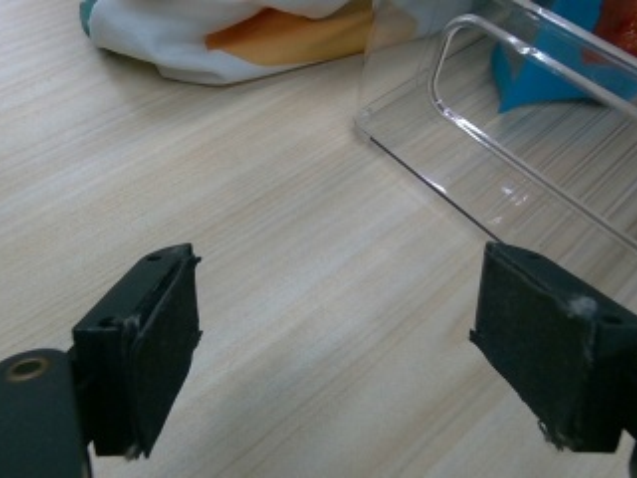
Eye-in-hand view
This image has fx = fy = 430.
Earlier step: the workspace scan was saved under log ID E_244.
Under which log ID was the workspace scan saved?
The workspace scan was saved under log ID E_244.

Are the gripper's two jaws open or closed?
The jaws are open, with a wide gap between them.

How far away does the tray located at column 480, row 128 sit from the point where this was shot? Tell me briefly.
7.8 in from the camera.

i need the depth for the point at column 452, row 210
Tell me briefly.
6.8 in, roughly.

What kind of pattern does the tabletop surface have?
Pale wood grain streaks

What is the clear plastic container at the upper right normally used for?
Holding or storing items

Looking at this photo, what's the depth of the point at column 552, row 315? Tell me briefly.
Somewhere near 2.9 in.

